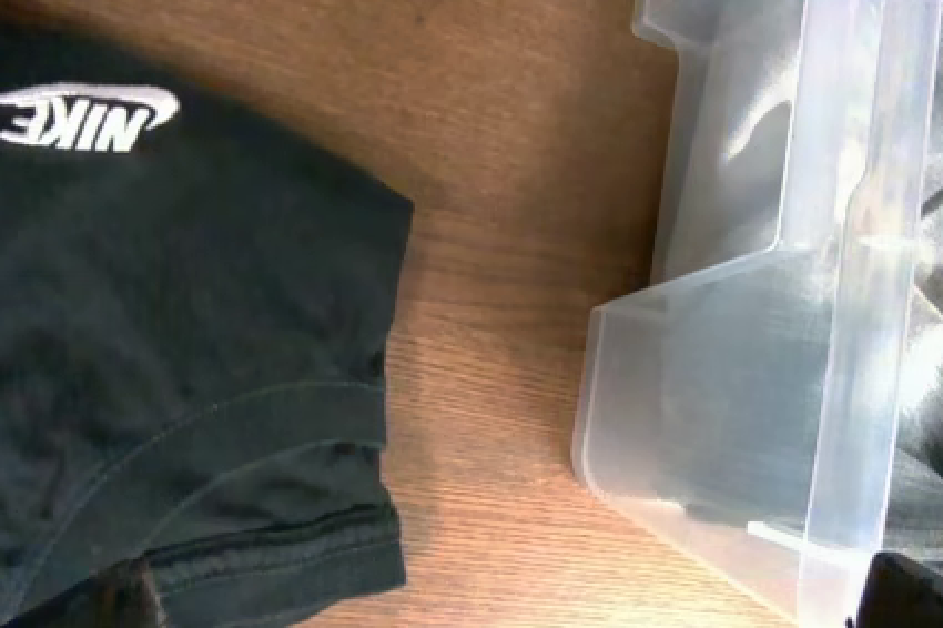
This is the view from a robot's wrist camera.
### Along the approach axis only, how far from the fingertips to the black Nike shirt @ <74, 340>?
8.4cm forward.

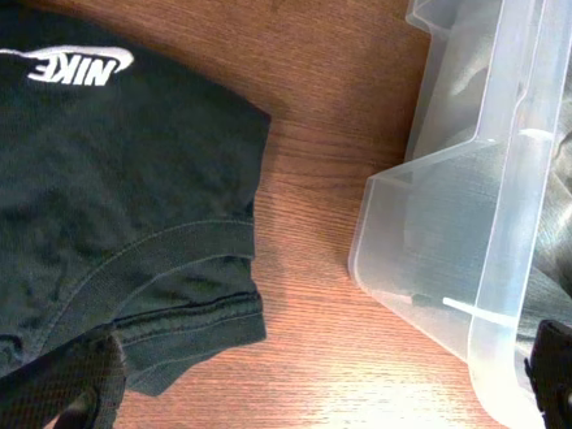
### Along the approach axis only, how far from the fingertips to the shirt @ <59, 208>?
8.0cm forward.

